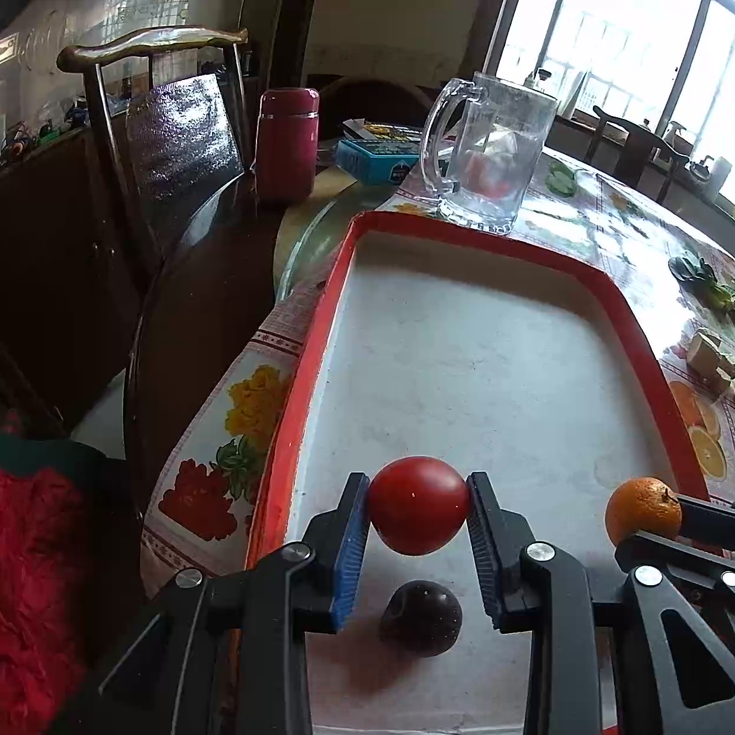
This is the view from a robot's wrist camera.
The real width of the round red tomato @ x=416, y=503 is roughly 3.1 centimetres.
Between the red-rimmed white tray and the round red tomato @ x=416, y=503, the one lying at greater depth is the red-rimmed white tray.
